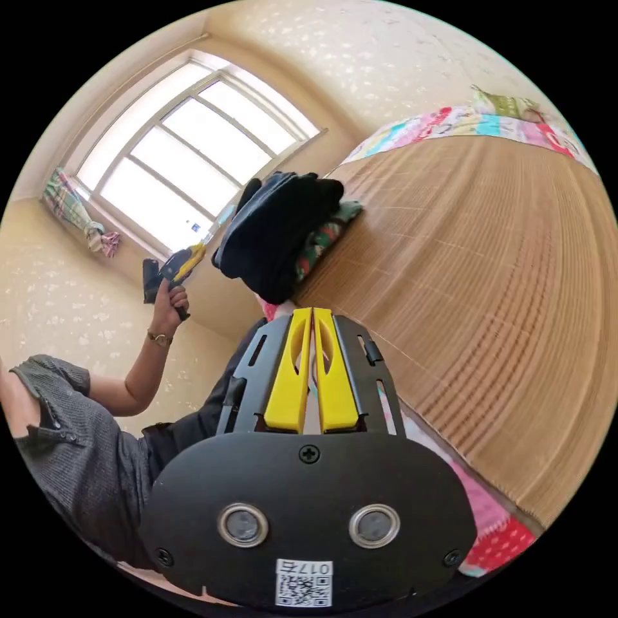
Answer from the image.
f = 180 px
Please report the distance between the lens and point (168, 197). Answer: 1.3 metres.
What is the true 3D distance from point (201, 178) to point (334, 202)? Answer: 1.8 metres.
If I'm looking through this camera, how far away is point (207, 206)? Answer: 1.5 metres.
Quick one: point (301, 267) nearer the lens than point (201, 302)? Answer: Yes.
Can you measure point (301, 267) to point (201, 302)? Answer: 1.7 metres.
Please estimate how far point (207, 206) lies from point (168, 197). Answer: 0.5 metres.
